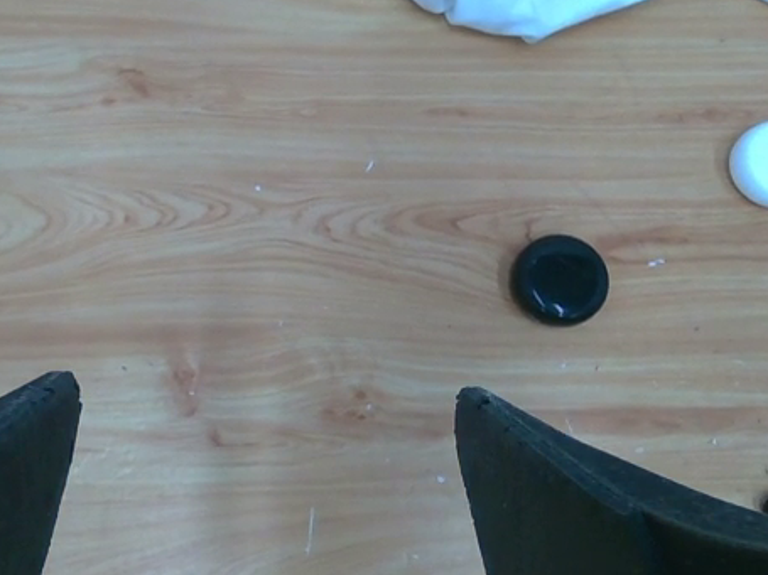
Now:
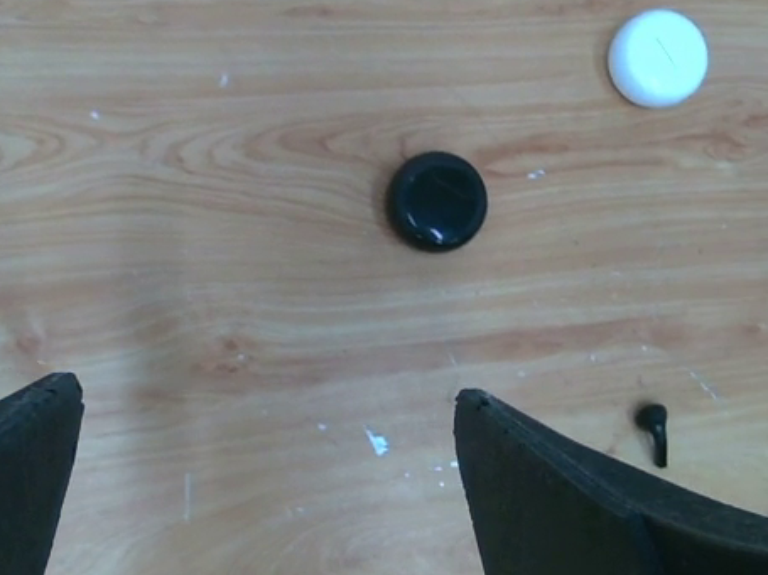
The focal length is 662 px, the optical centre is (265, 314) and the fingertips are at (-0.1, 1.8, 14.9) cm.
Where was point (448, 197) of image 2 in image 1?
[570, 276]
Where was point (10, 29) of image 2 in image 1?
[195, 116]
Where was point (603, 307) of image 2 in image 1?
[725, 393]
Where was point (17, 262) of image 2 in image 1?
[182, 305]
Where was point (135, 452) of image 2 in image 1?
[266, 483]
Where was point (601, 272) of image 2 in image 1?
[723, 359]
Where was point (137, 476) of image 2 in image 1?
[266, 505]
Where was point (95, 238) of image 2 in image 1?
[249, 290]
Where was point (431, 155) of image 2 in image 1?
[555, 238]
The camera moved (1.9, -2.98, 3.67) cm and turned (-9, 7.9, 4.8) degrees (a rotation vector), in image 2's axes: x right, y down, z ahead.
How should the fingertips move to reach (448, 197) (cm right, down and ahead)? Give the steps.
Same point in image 1: (570, 276)
Lens distortion: small
With the camera's turn undone = (570, 276) rotated by (9, -7.9, -4.8) degrees = (463, 153)
Disparity in y = 153 − 197 = -44 px
Pixels from centre = 153 − 314 = -161 px
Depth = (focal length × move down − pixels from centre × move ahead) / disparity = (662 × (-2.98) − (-161) × 3.67) / (-44) = (-1972.76 − (-590.87)) / (-44) = -1381.89 / (-44) = 31.4 cm
Right of the camera = (x − centre x) × depth / focal length = (448 − 265) × 31.4 / 662 = 8.7 cm
Down from the camera = (y − centre y) × depth / focal length = (197 − 314) × 31.4 / 662 = -5.5 cm
Offset = (right, down, depth) − fingertips = (8.7, -5.5, 31.4) − (-0.1, 1.8, 14.9) = (8.8, -7.3, 16.5) cm
Is that point where the fingertips would close? no
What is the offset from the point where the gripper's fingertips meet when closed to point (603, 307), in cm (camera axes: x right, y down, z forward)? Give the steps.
Same point in image 1: (725, 393)
Lens distortion: small
With the camera's turn undone = (725, 393) rotated by (9, -7.9, -4.8) degrees = (600, 255)
Disparity in y = 255 − 307 = -52 px
Pixels from centre = 255 − 314 = -59 px
Depth = (focal length × move down − pixels from centre × move ahead) / disparity = (662 × (-2.98) − (-59) × 3.67) / (-52) = (-1972.76 − (-216.53)) / (-52) = -1756.23 / (-52) = 33.8 cm
Right of the camera ≈ 17.5 cm
Down from the camera ≈ -0.3 cm
Offset = (right, down, depth) − fingertips = (17.5, -0.3, 33.8) − (-0.1, 1.8, 14.9) = (17.6, -2.1, 18.9) cm
Is that point where the fingertips would close? no
